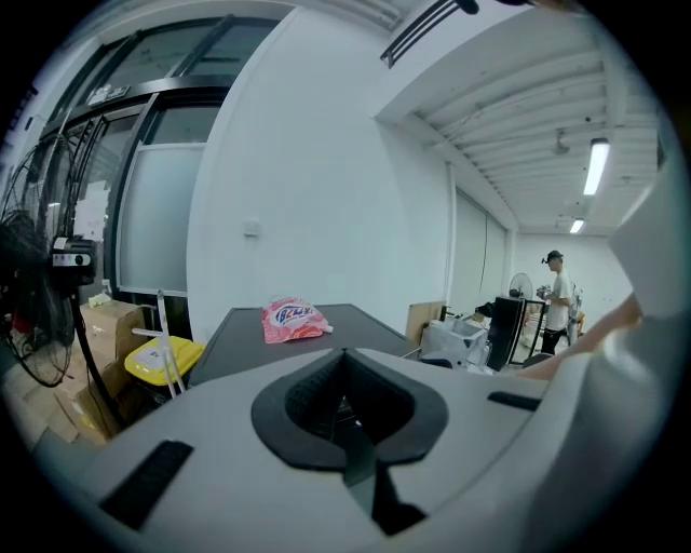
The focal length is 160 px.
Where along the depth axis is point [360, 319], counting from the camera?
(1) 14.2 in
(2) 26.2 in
2
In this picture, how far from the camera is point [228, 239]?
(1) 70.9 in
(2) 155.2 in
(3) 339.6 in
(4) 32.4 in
4
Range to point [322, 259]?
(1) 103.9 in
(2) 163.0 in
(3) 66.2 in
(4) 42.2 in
4
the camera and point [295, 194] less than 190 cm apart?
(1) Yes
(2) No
1
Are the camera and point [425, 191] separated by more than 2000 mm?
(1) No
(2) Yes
1
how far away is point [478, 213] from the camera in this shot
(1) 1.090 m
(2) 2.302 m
2
